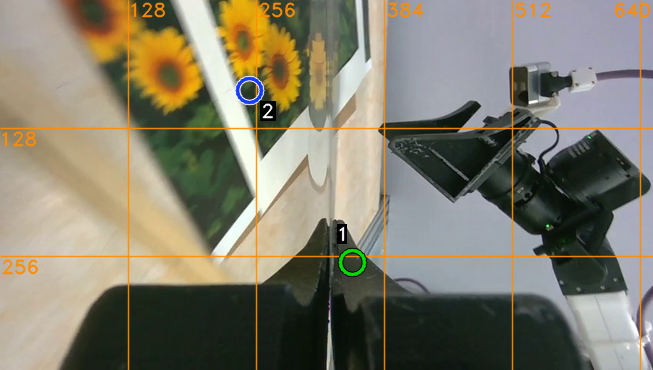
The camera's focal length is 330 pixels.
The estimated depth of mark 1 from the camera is 9.4 cm.
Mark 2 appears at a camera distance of 27.3 cm.
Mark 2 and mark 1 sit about 21.7 cm from each other.
